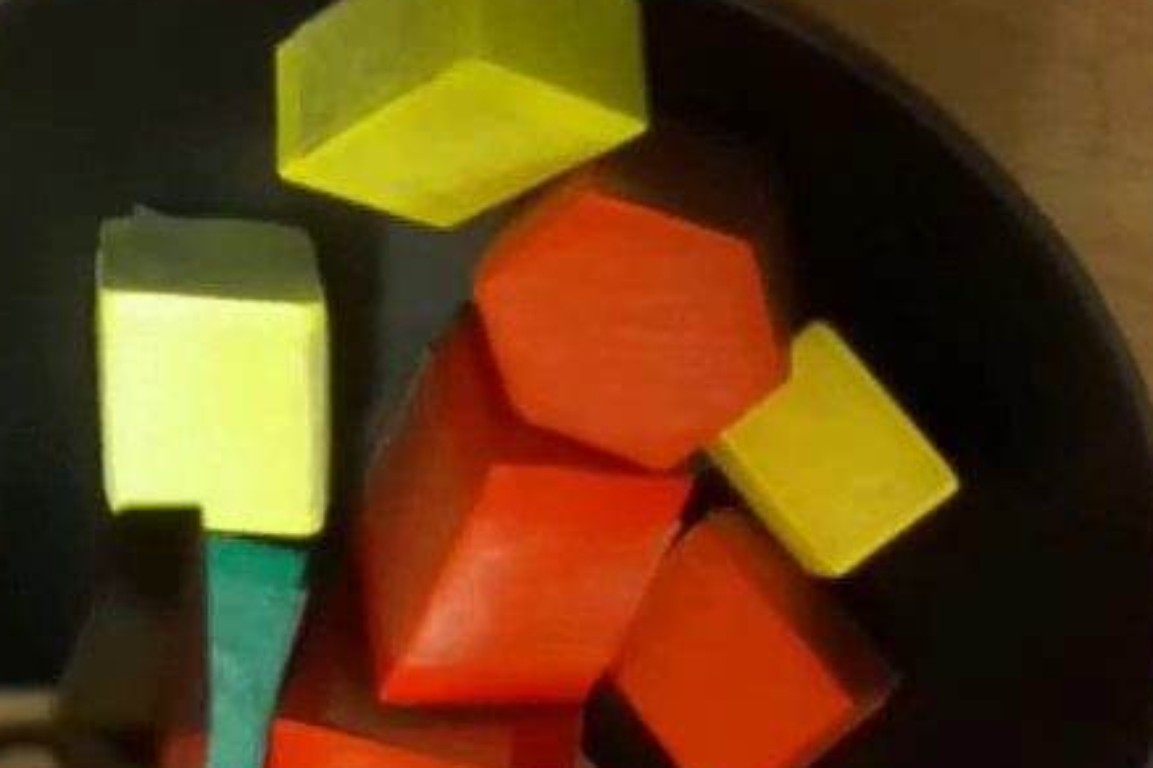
To start with the leftmost of the two items in the image, which should the arm pick up, the deep yellow block near column 464, row 80 or the large yellow block near column 209, row 282?
the large yellow block
Sliding the red block near column 512, row 527 away from the large yellow block near column 209, row 282? Push it right or left, as the camera sees it?
right
